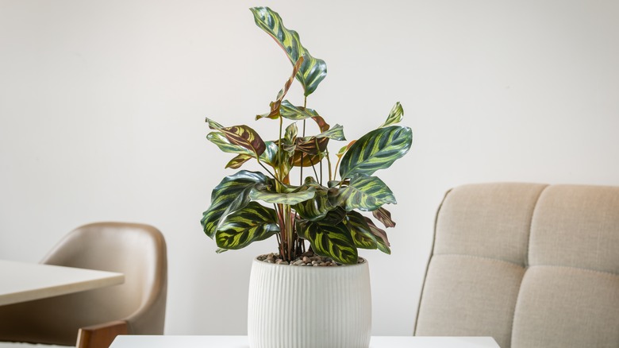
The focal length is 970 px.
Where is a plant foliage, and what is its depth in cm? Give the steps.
Position in the image: (290, 150)
Edge pixels: (278, 14), (316, 253)
Size in the image = √((316 − 278)² + (253 − 14)²) = 242 px
True size ≈ 36.7 cm
Distance from the camera = focal length × true size ÷ size in the image = 970 × 36.7 ÷ 242 = 147.1 cm
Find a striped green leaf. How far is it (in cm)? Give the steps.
Position in the image: (291, 48)
Edge pixels: (259, 7), (319, 83)
Size in the image = √((319 − 259)² + (83 − 7)²) = 97 px
True size ≈ 15.1 cm
Distance from the camera = focal length × true size ÷ size in the image = 970 × 15.1 ÷ 97 = 151.0 cm
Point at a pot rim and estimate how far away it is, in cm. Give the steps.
Position in the image: (312, 267)
Edge pixels: (252, 261), (367, 264)
Size in the image = √((367 − 252)² + (264 − 261)²) = 115 px
True size ≈ 17.6 cm
Distance from the camera = focal length × true size ÷ size in the image = 970 × 17.6 ÷ 115 = 148.5 cm
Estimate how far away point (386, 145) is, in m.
1.46
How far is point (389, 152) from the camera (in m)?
1.45
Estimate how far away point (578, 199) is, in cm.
181.1
